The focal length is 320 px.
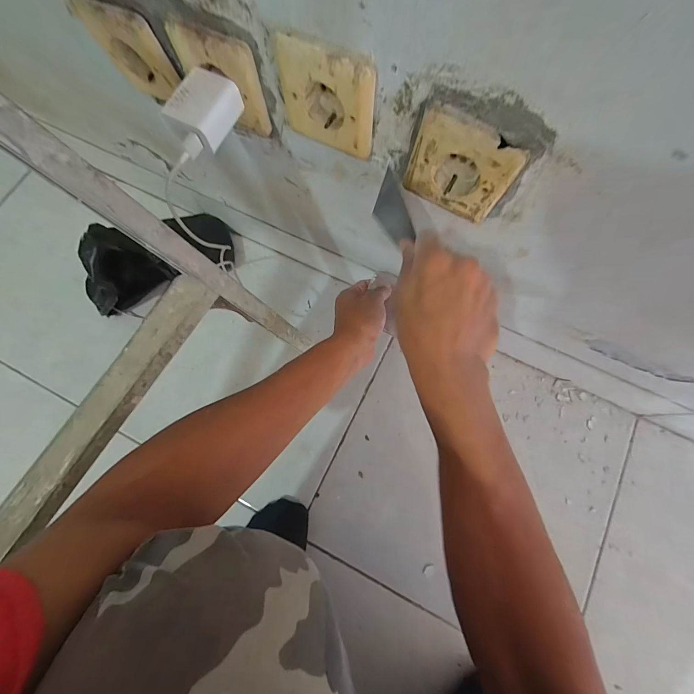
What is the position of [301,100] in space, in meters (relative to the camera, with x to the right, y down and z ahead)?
(-0.037, -0.201, 0.264)

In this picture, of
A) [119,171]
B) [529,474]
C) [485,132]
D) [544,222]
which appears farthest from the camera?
[119,171]

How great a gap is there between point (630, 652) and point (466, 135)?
0.670 metres

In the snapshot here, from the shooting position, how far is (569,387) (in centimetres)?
52.5

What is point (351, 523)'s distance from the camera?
1.596ft

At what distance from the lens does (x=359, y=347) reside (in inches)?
14.50

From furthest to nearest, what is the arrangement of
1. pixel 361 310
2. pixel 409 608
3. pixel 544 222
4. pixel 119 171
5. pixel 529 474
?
pixel 119 171, pixel 529 474, pixel 409 608, pixel 361 310, pixel 544 222

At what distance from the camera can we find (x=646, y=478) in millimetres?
489

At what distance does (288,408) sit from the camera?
309mm

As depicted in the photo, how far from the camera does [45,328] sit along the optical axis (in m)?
0.571

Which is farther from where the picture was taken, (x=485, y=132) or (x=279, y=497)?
(x=279, y=497)

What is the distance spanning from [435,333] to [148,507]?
234 mm

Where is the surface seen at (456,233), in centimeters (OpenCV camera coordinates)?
(11.4, -11.7, 33.6)

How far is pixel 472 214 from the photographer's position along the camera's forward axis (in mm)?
283

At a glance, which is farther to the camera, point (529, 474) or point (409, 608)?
point (529, 474)

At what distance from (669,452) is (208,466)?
25.76 inches

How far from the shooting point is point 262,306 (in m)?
0.359

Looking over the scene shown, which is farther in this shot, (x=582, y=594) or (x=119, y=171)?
(x=119, y=171)

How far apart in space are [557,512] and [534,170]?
0.482m

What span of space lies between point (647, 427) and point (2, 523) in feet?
2.559

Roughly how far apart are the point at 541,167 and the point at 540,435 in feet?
1.378

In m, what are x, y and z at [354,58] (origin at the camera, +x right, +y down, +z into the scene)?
(0.005, -0.193, 0.217)

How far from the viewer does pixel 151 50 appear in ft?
0.936
